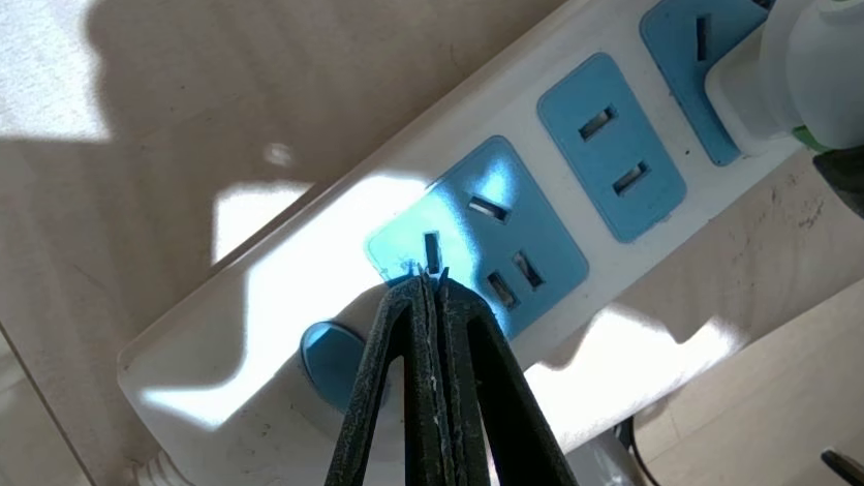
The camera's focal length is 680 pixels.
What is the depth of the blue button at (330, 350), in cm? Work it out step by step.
Actual size: about 1.5 cm
Opposite edges: (319, 395), (338, 322)
Size in the image = sqrt((338 - 319)^2 + (395 - 322)^2) = 75 px
Depth = focal length * actual size / size in the image = 680 * 1.5 / 75 = 13.6 cm
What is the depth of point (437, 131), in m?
0.134
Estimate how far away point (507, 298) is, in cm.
14.0
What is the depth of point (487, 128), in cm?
13.5
